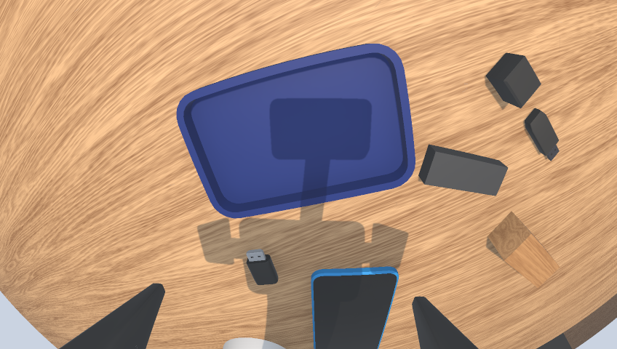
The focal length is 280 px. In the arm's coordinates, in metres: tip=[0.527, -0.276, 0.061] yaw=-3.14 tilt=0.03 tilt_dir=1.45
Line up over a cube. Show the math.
Cube: at (513, 79)
Where the gripper would land: (299, 181)
Gap right in the picture ~ 0.130 m
Gap up in the picture ~ 0.084 m
Picture right, in the arm's axes = (cos(yaw), sin(yaw)) = (cos(-3.14), sin(-3.14)) = (-1.000, -0.002)
Picture up, in the arm's axes = (-sin(yaw), cos(yaw)) = (0.002, -1.000)
Move = gap right * picture right + gap up * picture up = 0.130 * (-1.000, -0.002) + 0.084 * (0.002, -1.000) = (-0.130, -0.084) m
Target = tip + move = (0.527, -0.276) + (-0.130, -0.084) = (0.397, -0.360) m
Distance to move = sqrt((-0.130)**2 + (-0.084)**2) = 0.155 m
Lined up before moving (within 0.02 m)? 0.155 >= 0.02, so no
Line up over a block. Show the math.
Block: at (461, 171)
Where the gripper would land: (299, 181)
Gap right in the picture ~ 0.110 m
Gap up in the picture ~ 0.017 m
Picture right, in the arm's axes = (cos(yaw), sin(yaw)) = (cos(-3.14), sin(-3.14)) = (-1.000, -0.002)
Picture up, in the arm's axes = (-sin(yaw), cos(yaw)) = (0.002, -1.000)
Move = gap right * picture right + gap up * picture up = 0.110 * (-1.000, -0.002) + 0.017 * (0.002, -1.000) = (-0.110, -0.017) m
Target = tip + move = (0.527, -0.276) + (-0.110, -0.017) = (0.417, -0.293) m
Distance to move = sqrt((-0.110)**2 + (-0.017)**2) = 0.111 m
Lined up before moving (within 0.02 m)? 0.111 >= 0.02, so no
